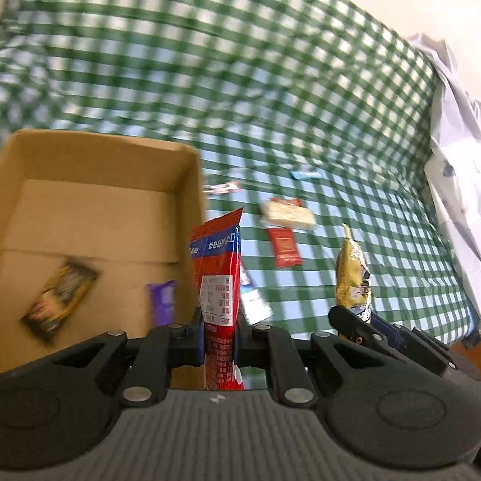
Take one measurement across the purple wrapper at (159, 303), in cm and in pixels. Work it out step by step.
Real size ≈ 3.1 cm
Edges: (150, 305), (174, 302)
Size in pixels = sqrt((174 - 150)^2 + (305 - 302)^2) = 24 px
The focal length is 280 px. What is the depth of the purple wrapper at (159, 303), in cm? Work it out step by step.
Distance = focal length * real size / size in pixels = 280 * 3.1 / 24 = 36.2 cm
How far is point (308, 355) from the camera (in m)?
0.09
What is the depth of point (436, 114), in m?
0.62
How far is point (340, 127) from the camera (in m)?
0.67
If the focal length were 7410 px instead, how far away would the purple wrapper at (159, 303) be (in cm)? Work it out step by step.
Distance = focal length * real size / size in pixels = 7410 * 3.1 / 24 = 957.1 cm
